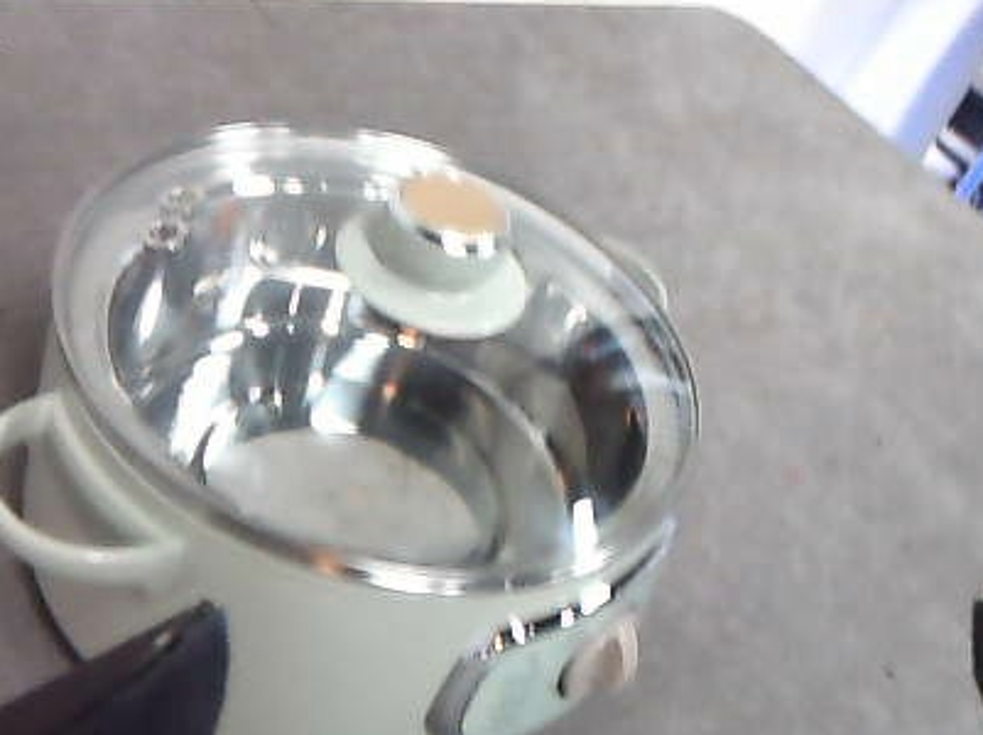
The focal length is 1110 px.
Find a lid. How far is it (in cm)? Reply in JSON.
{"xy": [364, 407], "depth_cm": 53.9}
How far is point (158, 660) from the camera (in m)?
0.112
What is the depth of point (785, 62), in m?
1.143
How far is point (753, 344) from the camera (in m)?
0.754
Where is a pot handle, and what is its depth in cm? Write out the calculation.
Location: (145, 564)
Edges: (16, 552), (101, 481)
Size in the image = sqrt((101 - 16)**2 + (552 - 481)**2) = 111 px
Actual size ~ 3.3 cm
Depth = focal length * actual size / size in the image = 1110 * 3.3 / 111 = 33.0 cm
